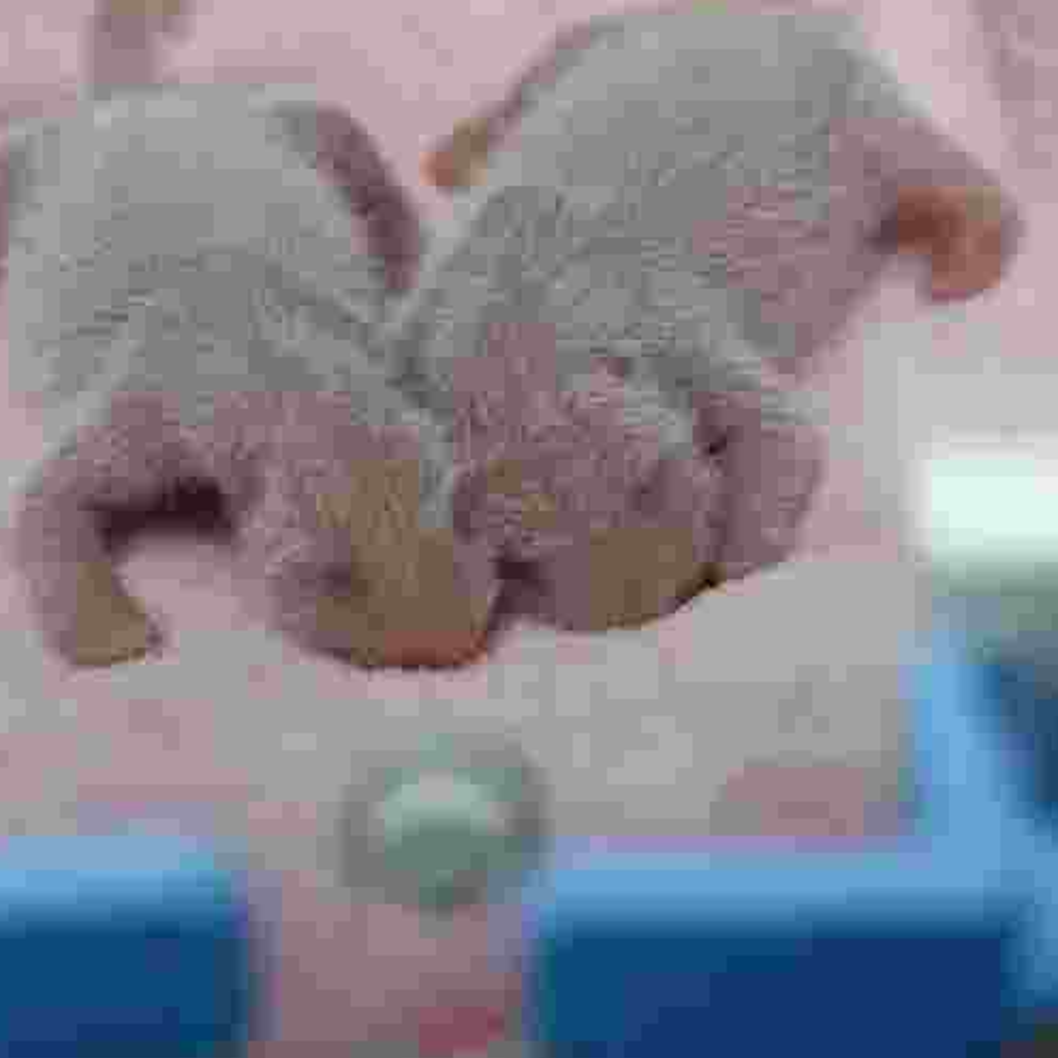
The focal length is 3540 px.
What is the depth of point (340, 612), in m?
0.74
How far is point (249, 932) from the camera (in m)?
0.62
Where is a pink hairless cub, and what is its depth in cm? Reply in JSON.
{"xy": [206, 351], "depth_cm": 77.9}
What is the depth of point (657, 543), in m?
0.77
